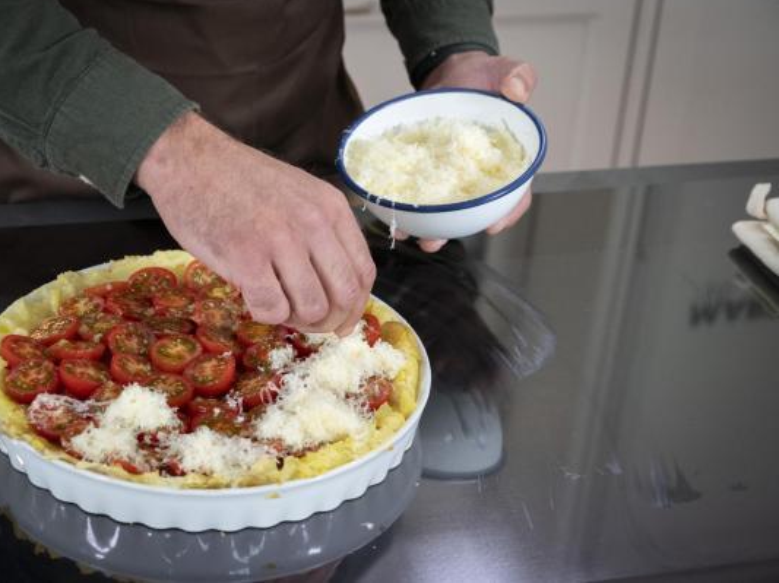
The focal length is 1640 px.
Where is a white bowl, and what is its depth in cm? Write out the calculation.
Location: (453, 108)
Edges: (342, 178), (545, 141)
Apparent size = √((545 − 342)² + (178 − 141)²) = 206 px
Actual size ≈ 14.5 cm
Depth = focal length × actual size ÷ apparent size = 1640 × 14.5 ÷ 206 = 115.4 cm
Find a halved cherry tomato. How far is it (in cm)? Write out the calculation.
Location: (57, 417)
Edges: (27, 412), (89, 421)
Apparent size = √((89 − 27)² + (421 − 412)²) = 63 px
Actual size ≈ 3.7 cm
Depth = focal length × actual size ÷ apparent size = 1640 × 3.7 ÷ 63 = 96.3 cm
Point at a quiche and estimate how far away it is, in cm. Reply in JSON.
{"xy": [190, 377], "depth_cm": 101.5}
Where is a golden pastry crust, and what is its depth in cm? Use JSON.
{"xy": [256, 474], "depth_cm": 92.4}
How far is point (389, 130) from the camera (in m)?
1.172
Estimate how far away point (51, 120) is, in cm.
100.0
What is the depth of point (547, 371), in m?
1.102
